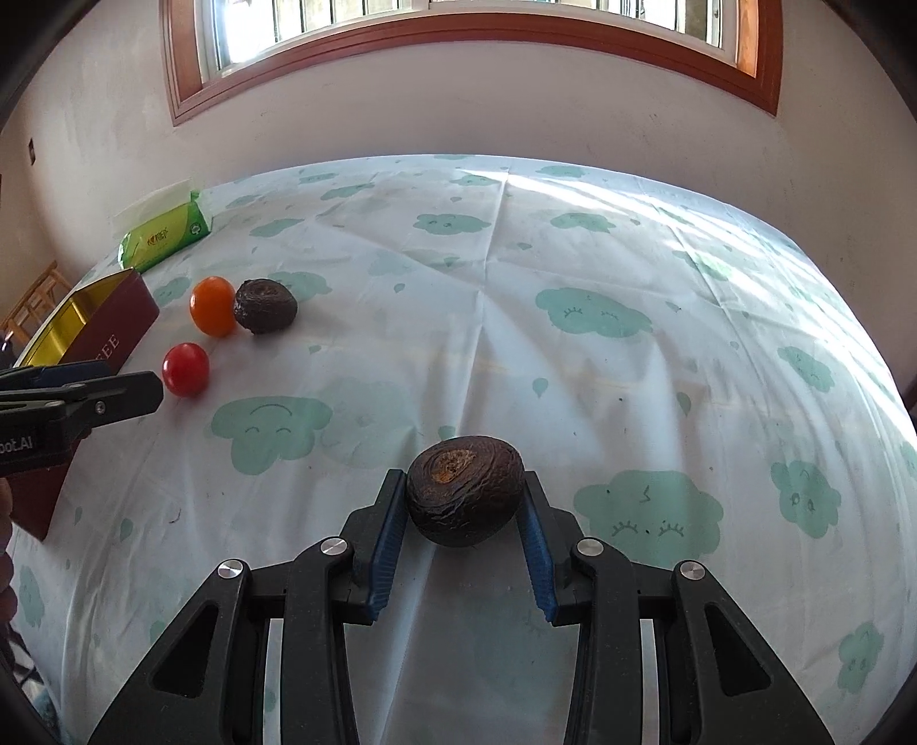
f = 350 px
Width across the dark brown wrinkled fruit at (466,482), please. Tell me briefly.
It's about 3.6 cm across.
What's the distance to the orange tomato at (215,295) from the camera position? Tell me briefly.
The camera is 17.3 cm from the orange tomato at (215,295).
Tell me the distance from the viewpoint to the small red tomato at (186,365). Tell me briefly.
Looks like 14.8 cm.
